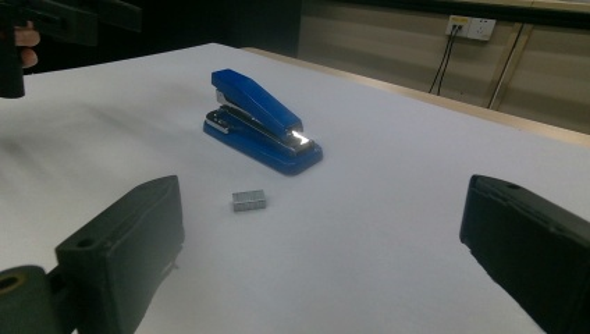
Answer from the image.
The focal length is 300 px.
How wide should I open the fingers to get around the blue stapler (centimeters)? -> 5.8
What's the distance from my viewpoint to the blue stapler (centimeters)? -> 29.3
